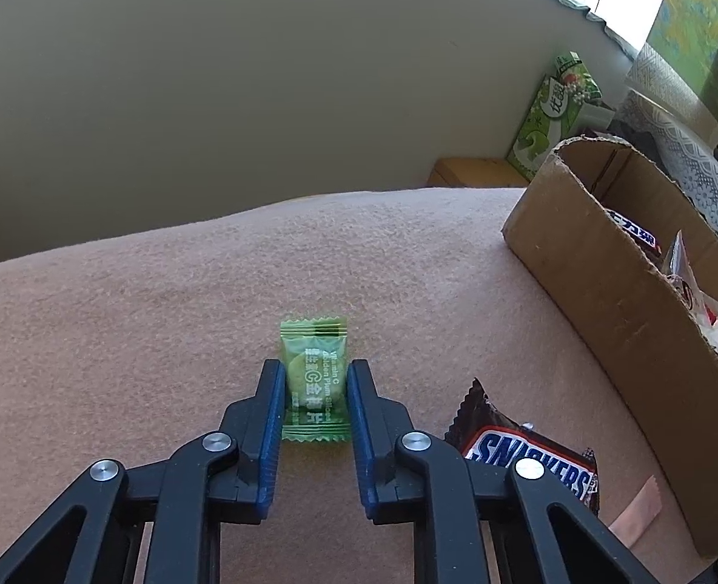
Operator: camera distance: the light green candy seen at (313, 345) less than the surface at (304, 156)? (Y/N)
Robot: Y.
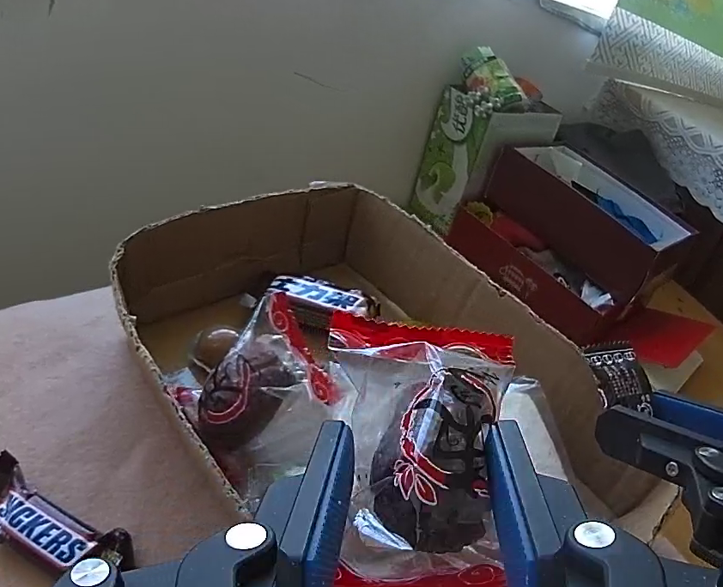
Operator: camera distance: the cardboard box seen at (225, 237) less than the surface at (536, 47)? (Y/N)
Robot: Y.
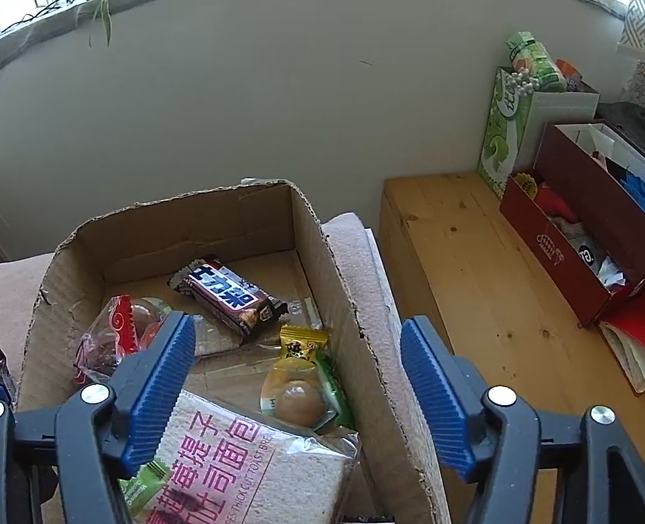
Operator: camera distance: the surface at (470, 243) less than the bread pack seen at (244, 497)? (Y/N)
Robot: N.
